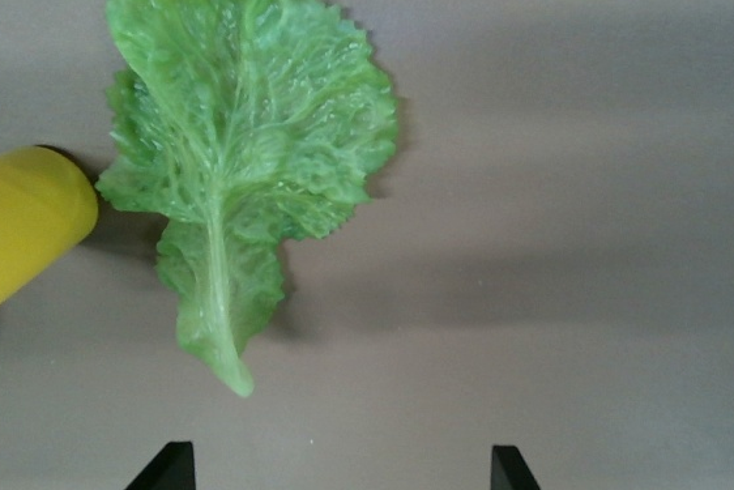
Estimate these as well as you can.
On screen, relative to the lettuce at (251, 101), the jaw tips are lower.
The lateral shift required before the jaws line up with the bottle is 13 cm to the left.
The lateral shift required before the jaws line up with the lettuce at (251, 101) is 4 cm to the left.
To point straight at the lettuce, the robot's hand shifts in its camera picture up.
